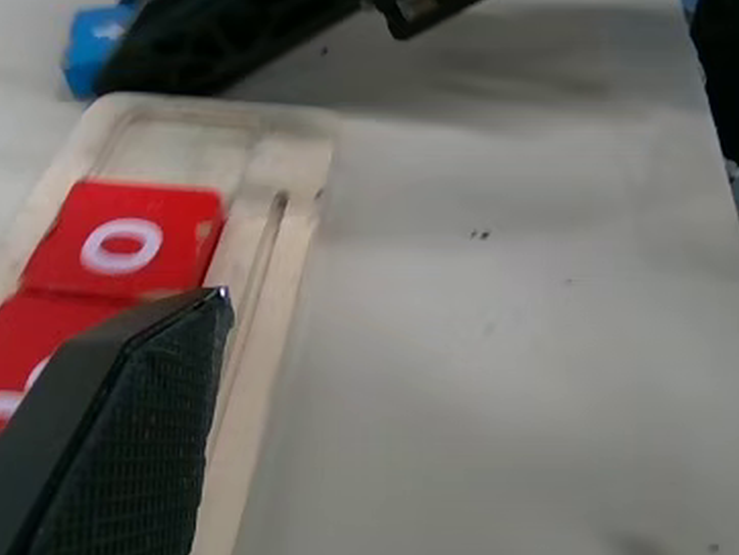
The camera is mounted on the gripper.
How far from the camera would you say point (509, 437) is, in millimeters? 146mm
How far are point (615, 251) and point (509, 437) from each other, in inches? 2.3in
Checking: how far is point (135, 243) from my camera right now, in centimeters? 16.3cm
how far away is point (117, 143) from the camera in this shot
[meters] 0.200m
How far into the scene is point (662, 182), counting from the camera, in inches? 7.7in
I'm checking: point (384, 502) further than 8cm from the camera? Yes
